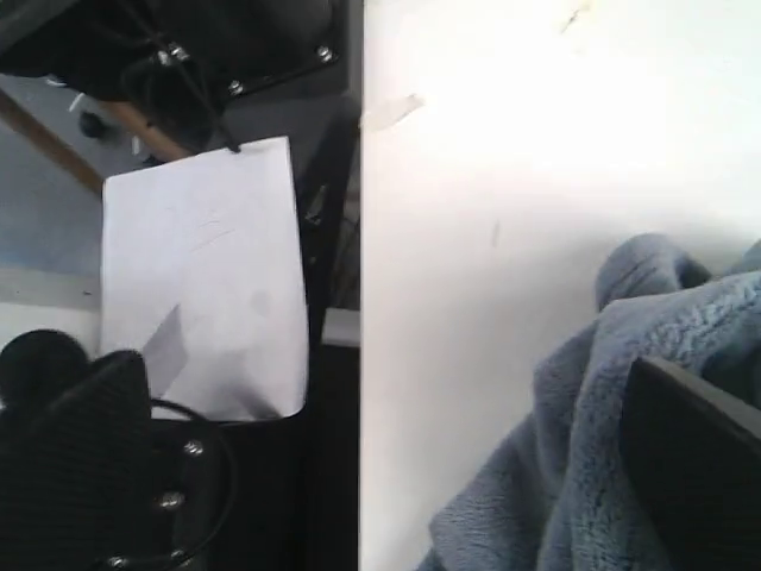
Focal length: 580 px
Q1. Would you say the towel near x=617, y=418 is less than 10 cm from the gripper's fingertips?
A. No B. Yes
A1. B

